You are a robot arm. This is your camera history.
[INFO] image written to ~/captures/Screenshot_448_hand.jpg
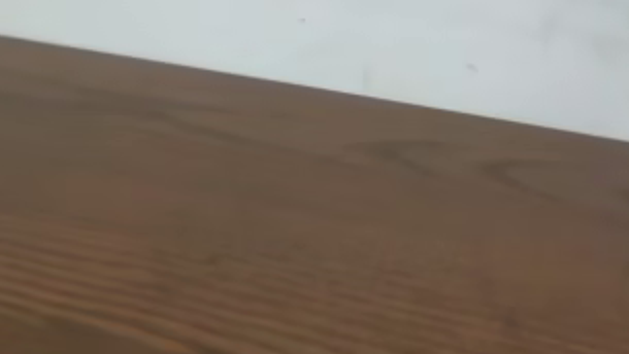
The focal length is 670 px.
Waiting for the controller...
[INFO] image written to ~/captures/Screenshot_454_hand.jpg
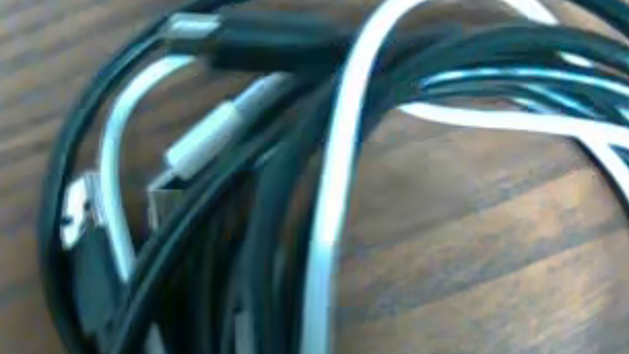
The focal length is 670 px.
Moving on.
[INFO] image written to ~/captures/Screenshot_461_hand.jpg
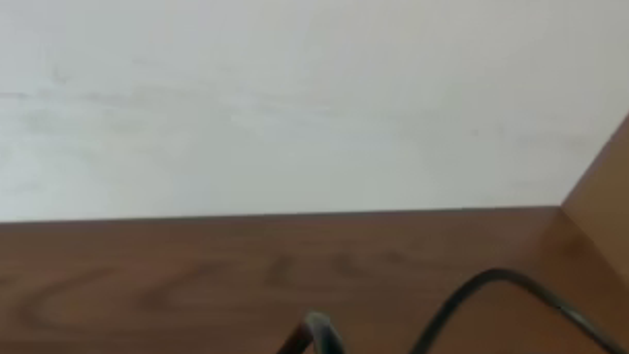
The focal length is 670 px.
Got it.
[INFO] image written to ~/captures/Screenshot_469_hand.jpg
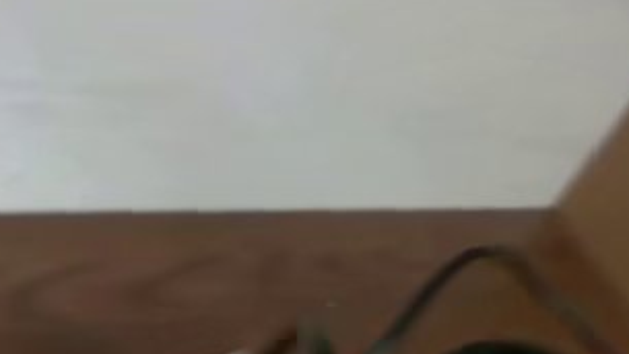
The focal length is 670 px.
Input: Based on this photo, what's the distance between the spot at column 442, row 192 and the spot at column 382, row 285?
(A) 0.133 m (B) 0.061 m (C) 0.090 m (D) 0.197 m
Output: D
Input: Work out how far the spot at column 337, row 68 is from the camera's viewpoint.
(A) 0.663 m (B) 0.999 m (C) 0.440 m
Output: A
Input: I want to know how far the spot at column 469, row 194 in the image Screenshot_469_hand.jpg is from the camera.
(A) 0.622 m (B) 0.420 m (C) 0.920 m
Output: C
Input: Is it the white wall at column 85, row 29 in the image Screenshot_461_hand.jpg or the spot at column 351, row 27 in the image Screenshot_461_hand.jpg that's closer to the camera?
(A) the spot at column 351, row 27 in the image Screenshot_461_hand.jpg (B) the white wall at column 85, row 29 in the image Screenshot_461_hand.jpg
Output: B
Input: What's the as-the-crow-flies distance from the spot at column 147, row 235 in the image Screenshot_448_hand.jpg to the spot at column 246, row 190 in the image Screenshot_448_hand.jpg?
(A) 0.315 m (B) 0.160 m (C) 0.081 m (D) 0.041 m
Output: C
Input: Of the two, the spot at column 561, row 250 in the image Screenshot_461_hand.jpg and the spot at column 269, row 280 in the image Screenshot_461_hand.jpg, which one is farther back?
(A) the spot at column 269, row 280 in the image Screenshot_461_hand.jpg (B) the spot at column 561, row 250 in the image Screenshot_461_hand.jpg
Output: B
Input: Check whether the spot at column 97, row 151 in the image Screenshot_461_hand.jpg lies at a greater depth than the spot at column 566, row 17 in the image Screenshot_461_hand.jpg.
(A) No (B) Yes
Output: A
